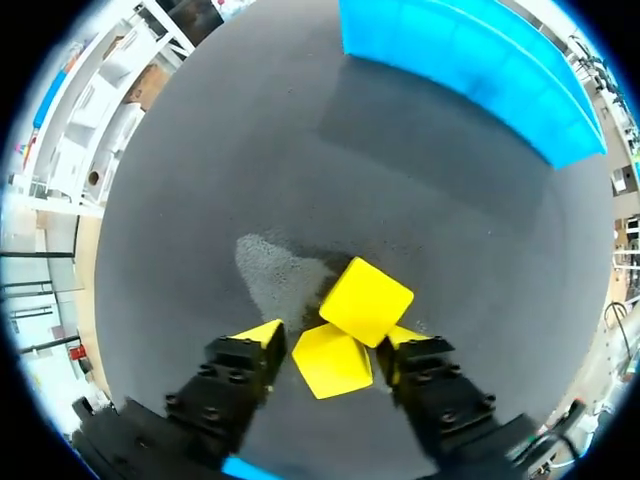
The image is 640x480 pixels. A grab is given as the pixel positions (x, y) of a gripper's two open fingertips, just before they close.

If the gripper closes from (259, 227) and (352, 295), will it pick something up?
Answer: No

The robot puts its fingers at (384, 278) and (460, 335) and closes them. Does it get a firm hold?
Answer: No

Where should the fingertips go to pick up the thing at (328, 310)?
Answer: [[302, 377], [389, 256]]

